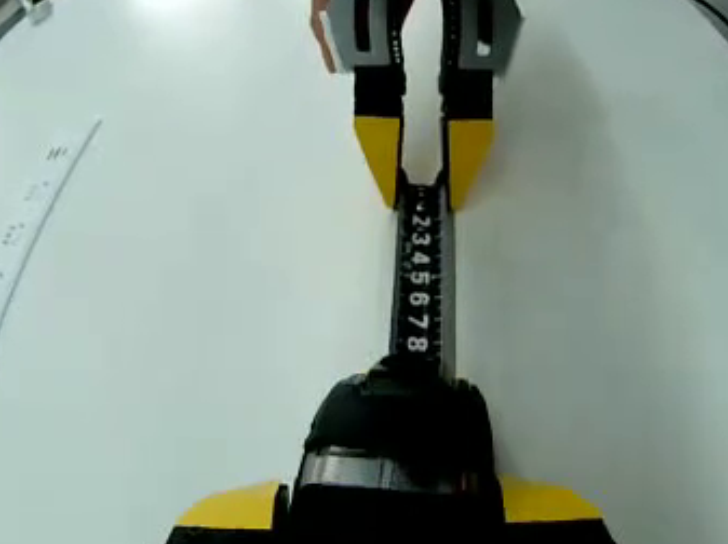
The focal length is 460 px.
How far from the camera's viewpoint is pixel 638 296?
183 millimetres

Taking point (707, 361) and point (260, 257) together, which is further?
point (260, 257)

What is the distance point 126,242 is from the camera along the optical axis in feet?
0.820

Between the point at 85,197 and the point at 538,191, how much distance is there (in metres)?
0.298

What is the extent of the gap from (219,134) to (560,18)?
11.64 inches

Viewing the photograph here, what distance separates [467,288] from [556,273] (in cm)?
4.2

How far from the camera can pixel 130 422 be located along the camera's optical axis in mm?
189

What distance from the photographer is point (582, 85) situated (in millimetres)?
268

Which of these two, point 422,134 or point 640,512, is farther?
point 422,134

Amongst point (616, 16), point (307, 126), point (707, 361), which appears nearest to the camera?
point (707, 361)

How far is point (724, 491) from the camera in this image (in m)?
0.129

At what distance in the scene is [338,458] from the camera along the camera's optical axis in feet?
0.283

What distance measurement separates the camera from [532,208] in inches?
8.62

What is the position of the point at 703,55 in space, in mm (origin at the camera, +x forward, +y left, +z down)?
(282, -289, -189)

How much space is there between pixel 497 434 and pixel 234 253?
155 millimetres

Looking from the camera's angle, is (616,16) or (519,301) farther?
(616,16)

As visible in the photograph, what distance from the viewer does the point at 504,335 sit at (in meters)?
0.186

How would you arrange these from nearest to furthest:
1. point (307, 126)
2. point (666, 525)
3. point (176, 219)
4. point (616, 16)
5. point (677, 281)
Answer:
point (666, 525) → point (677, 281) → point (176, 219) → point (307, 126) → point (616, 16)

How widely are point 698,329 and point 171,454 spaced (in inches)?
9.63

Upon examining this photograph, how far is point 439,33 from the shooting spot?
0.324 meters

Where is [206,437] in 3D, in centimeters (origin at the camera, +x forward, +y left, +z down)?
(18.1, 6.9, 7.1)

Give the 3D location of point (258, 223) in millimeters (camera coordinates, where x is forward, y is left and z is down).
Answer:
(241, 57, -26)

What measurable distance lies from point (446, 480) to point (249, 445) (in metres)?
0.119
